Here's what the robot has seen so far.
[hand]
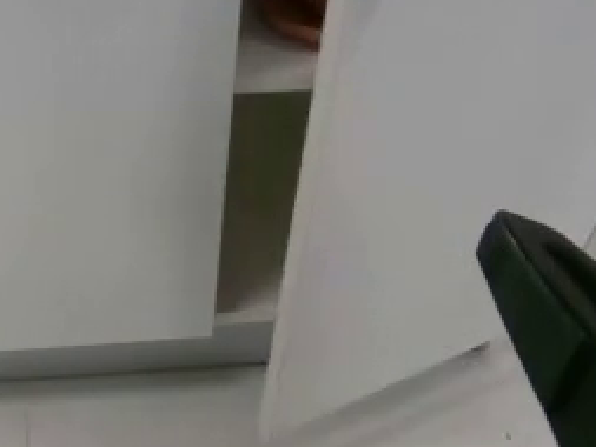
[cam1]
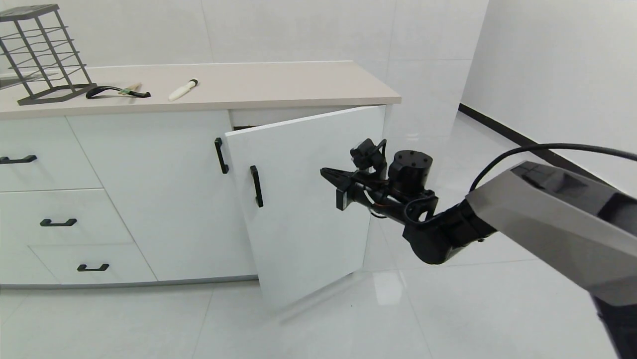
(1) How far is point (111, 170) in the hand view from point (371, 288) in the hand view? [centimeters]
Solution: 25.8
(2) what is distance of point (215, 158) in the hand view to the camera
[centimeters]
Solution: 68.0
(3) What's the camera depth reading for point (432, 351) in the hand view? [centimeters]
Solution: 86.7
